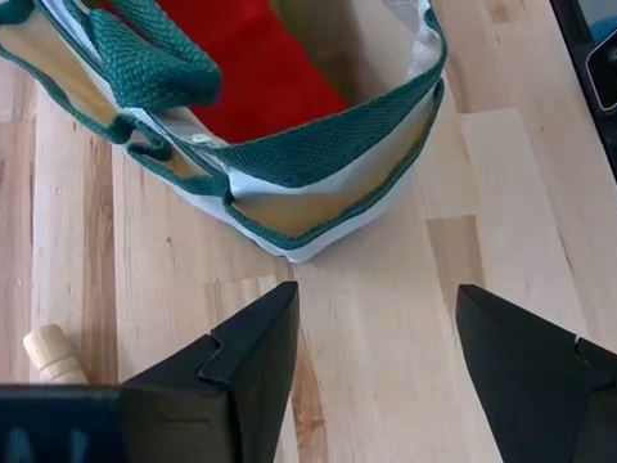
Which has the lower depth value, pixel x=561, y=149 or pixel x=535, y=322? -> Pixel x=535, y=322
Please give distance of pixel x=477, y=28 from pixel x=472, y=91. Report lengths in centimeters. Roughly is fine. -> ~6 cm
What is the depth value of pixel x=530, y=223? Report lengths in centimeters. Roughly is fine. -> ~25 cm
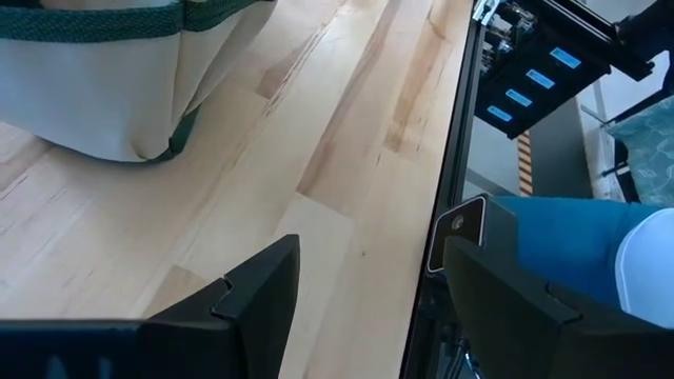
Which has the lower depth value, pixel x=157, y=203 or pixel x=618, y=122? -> Pixel x=157, y=203
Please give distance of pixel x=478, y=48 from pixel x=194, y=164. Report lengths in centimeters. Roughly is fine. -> ~34 cm
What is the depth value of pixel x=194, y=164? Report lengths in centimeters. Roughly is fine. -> ~20 cm
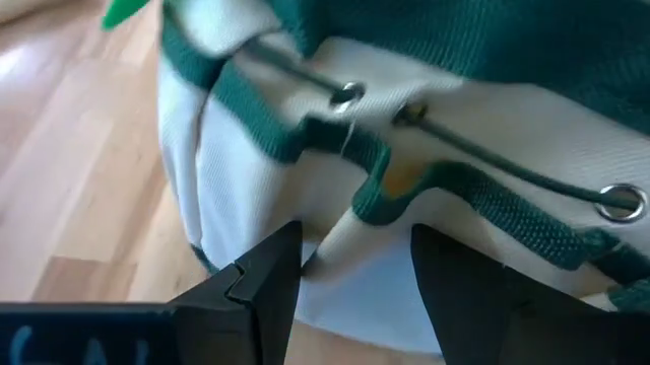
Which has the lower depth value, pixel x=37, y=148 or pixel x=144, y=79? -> Pixel x=37, y=148
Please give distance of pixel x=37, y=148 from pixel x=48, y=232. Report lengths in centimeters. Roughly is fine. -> ~6 cm
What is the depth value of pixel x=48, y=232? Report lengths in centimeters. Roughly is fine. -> ~18 cm
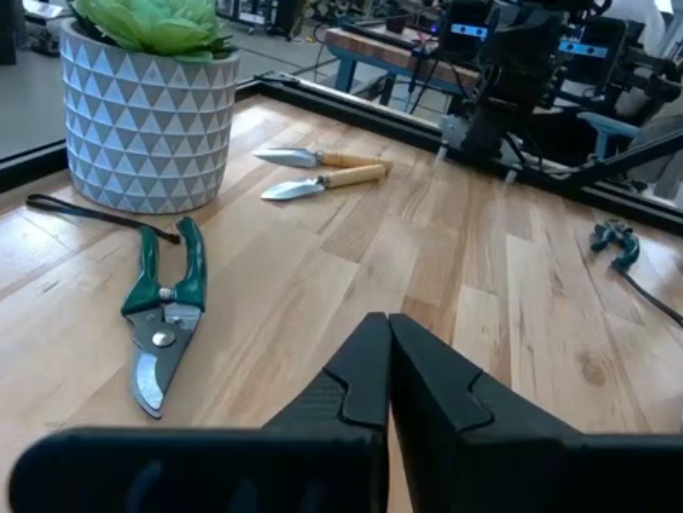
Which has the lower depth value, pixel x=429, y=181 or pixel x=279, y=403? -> Pixel x=279, y=403
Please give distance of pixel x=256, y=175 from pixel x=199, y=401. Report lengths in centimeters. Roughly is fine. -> ~31 cm
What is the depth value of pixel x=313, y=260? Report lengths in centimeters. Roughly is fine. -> ~39 cm
